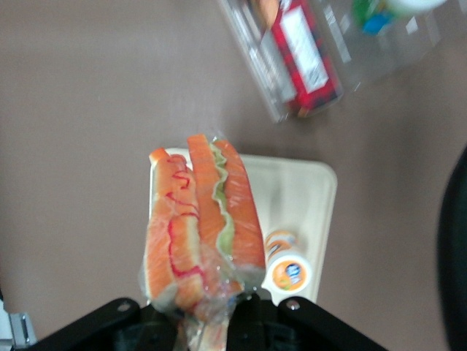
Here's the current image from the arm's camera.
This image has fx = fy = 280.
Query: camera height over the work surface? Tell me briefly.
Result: The camera is at 40.1 centimeters.
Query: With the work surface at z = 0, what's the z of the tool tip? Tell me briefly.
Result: The tips are 26.1 centimeters up.
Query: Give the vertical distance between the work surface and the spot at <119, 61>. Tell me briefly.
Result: Its height is 0.0 centimeters.
